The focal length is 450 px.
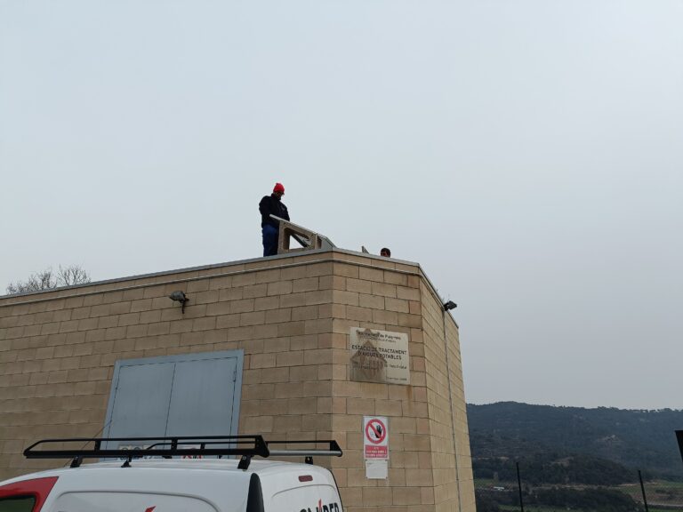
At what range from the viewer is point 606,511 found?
35375mm

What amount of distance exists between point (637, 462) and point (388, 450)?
75017 mm

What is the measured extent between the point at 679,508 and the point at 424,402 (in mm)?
37723

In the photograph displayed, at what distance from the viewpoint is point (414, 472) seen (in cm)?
719

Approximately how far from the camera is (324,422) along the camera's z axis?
709cm

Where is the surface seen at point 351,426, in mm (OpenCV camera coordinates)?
(161, 2681, 7152)

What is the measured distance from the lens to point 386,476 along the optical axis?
23.1ft

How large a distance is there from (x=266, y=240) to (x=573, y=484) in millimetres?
48340

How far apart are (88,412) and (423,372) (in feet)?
21.1

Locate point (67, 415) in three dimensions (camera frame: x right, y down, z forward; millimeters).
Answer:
(-5359, 3118, 8875)

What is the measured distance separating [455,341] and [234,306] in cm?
613

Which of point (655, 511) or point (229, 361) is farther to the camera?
point (655, 511)

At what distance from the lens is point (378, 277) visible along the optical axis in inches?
326

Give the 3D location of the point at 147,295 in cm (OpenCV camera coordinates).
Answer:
(-397, 81, 927)

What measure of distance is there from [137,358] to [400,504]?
5.53m

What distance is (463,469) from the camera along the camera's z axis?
33.1ft

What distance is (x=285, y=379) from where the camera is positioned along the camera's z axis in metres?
7.64

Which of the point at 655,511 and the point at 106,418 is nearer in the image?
the point at 106,418

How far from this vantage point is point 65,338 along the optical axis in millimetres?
9625

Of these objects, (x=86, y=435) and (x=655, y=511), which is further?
(x=655, y=511)

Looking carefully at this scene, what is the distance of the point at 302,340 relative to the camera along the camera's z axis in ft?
25.5
